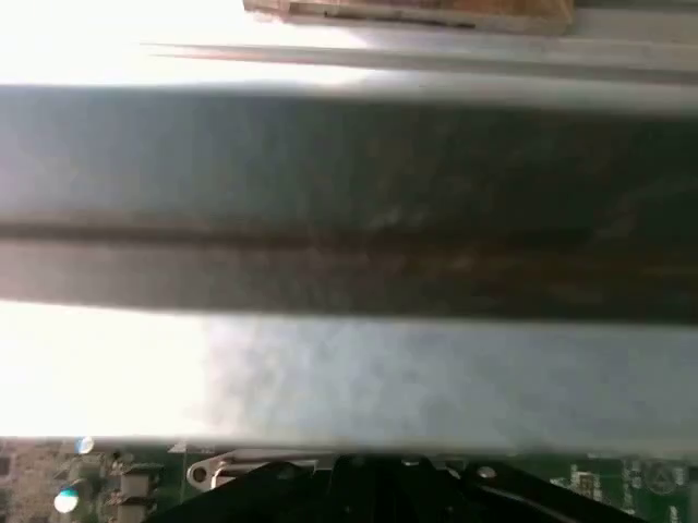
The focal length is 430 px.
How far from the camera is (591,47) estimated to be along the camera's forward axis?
0.703 ft

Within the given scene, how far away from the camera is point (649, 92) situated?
0.213 meters

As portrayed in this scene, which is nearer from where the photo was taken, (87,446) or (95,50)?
(87,446)

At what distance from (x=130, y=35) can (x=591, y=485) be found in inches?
11.36

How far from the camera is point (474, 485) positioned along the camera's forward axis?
0.359 feet

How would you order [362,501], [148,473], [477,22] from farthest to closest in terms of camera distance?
[477,22], [148,473], [362,501]

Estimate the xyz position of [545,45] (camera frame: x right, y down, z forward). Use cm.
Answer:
(9.9, -11.0, 21.3)

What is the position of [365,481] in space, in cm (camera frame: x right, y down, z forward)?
(0.5, 5.5, 10.9)

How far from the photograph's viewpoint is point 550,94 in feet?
0.697

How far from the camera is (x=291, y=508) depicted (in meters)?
0.099

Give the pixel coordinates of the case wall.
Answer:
(350, 263)

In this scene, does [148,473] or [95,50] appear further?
[95,50]

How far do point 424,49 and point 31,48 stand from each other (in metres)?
0.206

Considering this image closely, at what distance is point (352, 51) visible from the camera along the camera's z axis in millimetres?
210

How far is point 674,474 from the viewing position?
16.9 cm

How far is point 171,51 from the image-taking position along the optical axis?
0.685ft

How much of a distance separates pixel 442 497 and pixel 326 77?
183 mm

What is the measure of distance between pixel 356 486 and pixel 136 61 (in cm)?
21.6
